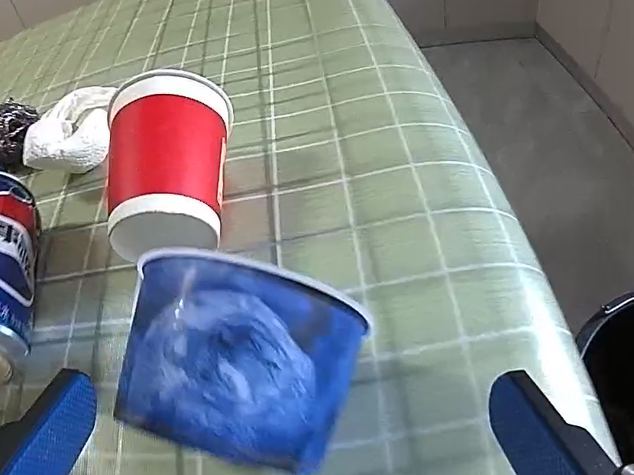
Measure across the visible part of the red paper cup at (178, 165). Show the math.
Actual size ≈ 5.4 cm
Endpoints: (109, 164), (222, 166)
Size in the image = √((222 - 109)² + (166 - 164)²) = 113 px
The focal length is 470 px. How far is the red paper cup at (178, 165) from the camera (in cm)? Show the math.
Depth = focal length · actual size / size in the image = 470 · 5.4 / 113 = 22.5 cm
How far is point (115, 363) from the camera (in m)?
0.202
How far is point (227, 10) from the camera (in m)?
0.415
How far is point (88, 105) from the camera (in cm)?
29.1
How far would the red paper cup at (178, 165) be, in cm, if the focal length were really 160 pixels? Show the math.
Depth = focal length · actual size / size in the image = 160 · 5.4 / 113 = 7.6 cm
